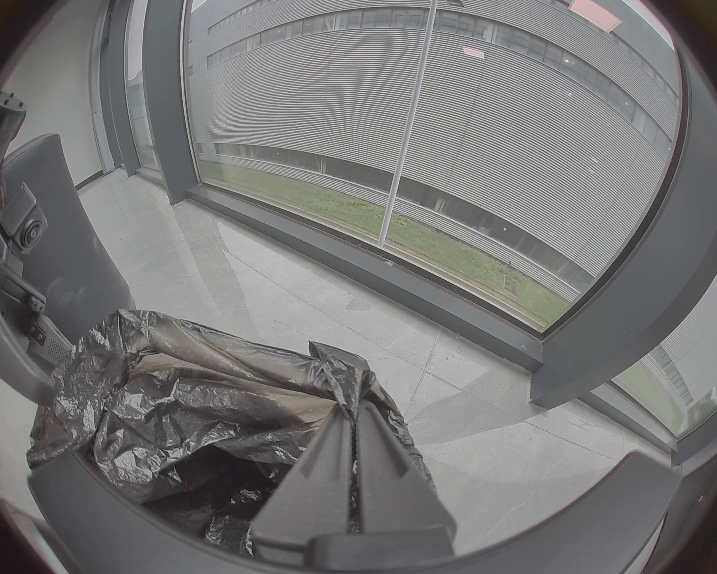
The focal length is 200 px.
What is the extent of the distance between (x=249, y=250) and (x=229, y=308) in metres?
0.21

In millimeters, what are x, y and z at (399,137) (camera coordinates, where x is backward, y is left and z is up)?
(-343, -81, 290)

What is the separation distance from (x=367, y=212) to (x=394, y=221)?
2.78 inches

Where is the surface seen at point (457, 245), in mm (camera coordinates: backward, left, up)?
(-419, -217, 90)

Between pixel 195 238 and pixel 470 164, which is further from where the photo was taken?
pixel 195 238

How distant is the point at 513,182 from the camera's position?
29.0cm

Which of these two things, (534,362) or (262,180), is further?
(262,180)

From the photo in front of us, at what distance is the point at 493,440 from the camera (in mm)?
280

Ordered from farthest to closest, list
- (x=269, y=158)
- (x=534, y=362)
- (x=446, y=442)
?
(x=269, y=158), (x=534, y=362), (x=446, y=442)

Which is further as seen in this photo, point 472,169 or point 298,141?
point 298,141

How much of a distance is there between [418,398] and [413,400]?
1.2 centimetres

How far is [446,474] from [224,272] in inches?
25.18

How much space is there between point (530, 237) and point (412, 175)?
265mm

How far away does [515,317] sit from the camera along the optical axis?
43.0 cm

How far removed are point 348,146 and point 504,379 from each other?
2.020ft

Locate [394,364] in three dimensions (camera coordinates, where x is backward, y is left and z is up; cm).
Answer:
(-37.2, -6.9, -14.7)

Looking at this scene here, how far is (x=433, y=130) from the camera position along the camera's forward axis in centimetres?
30.7

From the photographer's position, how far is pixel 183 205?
685mm

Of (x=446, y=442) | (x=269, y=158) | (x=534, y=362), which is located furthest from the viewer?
(x=269, y=158)

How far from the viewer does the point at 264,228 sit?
1.882 ft

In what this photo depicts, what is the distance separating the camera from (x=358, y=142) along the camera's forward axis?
38.6 cm

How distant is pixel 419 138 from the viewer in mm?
328

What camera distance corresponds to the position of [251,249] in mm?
539
